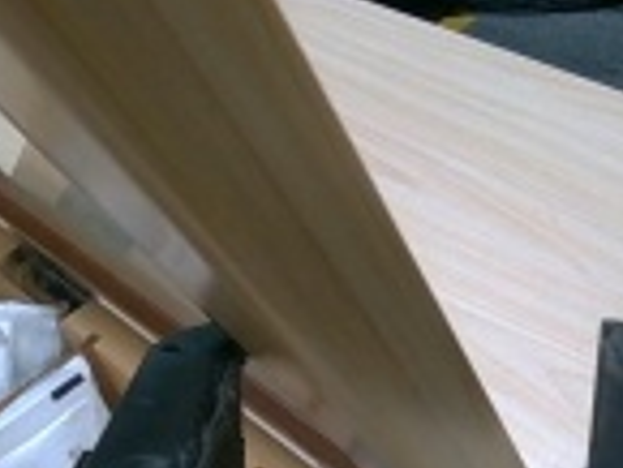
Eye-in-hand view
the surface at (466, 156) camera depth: 43.0 cm
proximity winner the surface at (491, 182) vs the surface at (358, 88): the surface at (491, 182)
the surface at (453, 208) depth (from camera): 40.4 cm
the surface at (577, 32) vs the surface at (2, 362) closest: the surface at (2, 362)
